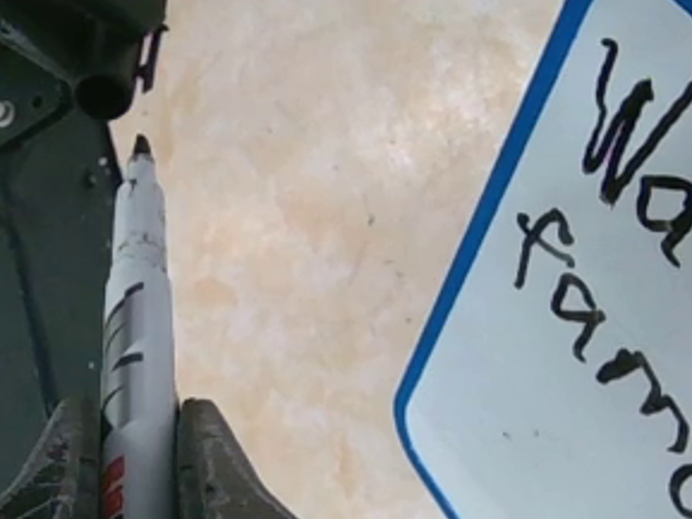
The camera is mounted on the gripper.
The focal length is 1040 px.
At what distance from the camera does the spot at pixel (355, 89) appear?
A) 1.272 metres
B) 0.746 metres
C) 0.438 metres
C)
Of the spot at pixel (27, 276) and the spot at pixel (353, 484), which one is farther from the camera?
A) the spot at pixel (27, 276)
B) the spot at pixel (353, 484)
A)
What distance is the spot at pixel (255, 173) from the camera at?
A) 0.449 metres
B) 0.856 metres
A)
